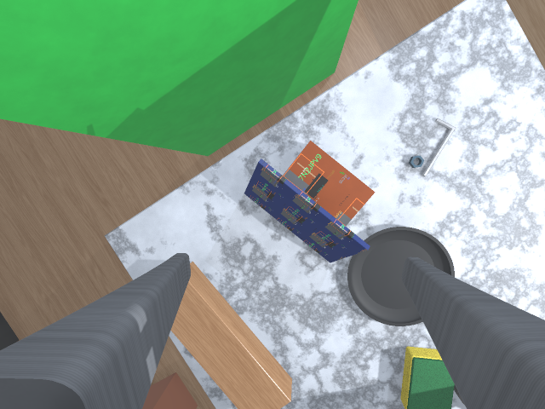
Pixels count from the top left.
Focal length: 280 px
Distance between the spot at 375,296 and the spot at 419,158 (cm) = 21 cm
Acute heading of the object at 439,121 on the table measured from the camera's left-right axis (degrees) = 62°
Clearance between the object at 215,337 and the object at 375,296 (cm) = 16 cm
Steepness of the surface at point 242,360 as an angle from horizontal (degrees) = 0°
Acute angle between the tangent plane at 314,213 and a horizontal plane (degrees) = 55°
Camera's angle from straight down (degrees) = 9°
